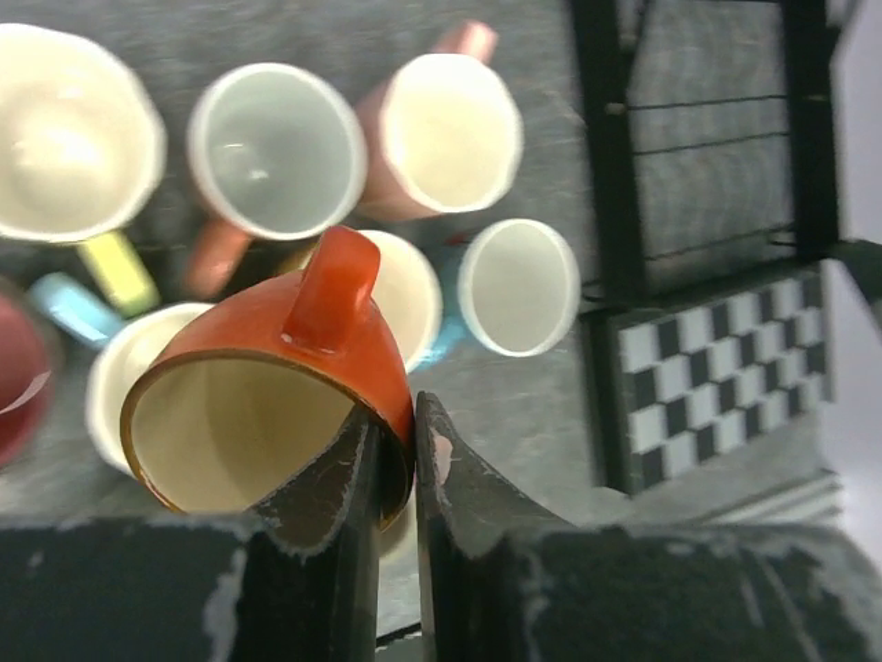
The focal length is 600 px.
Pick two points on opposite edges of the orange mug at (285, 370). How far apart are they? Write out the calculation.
Actual span ~ 5.2 cm
Opposite edges: (155, 362), (406, 378)
Span in pixels = sqrt((406 - 155)**2 + (378 - 362)**2) = 252 px
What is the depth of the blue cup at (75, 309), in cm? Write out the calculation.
Actual span ~ 3.8 cm
Opposite edges: (39, 280), (110, 338)
Span in pixels = sqrt((110 - 39)**2 + (338 - 280)**2) = 92 px
Depth = focal length * actual span / span in pixels = 600 * 3.8 / 92 = 24.8 cm
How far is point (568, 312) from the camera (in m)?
0.366
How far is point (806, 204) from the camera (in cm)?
59.3
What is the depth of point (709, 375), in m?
0.539
